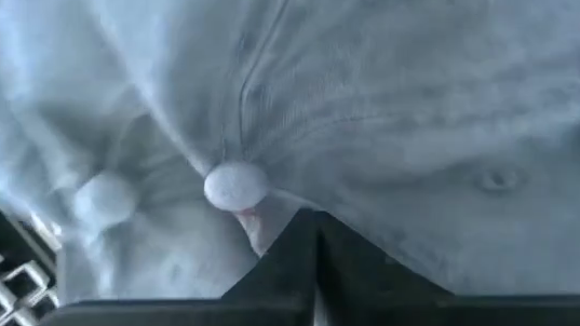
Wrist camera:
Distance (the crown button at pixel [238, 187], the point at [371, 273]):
2.1 in
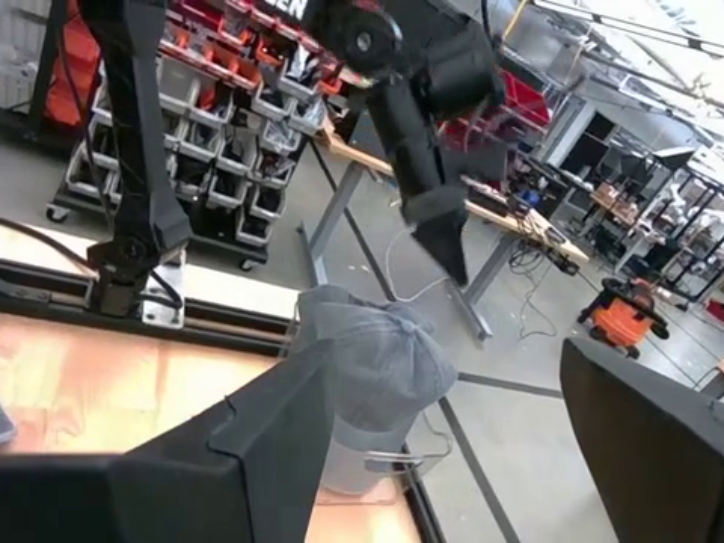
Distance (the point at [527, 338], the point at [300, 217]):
71.8 in
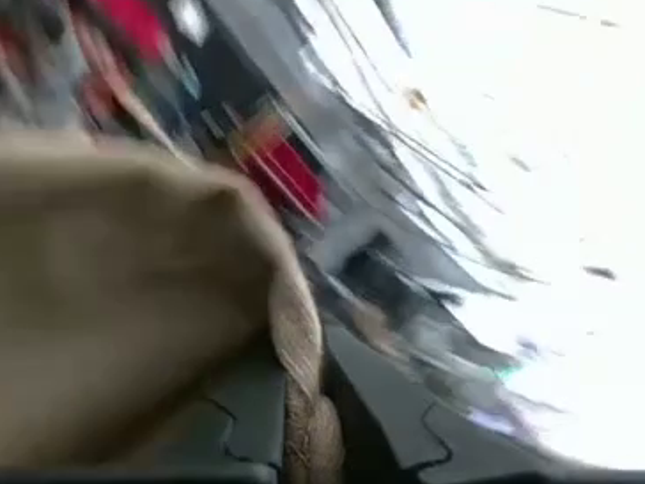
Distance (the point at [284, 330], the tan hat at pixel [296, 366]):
0.4 in
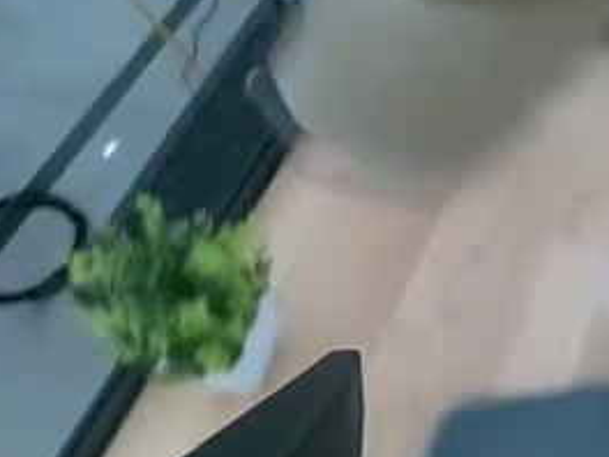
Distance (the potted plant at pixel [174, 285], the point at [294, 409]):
15.3 in
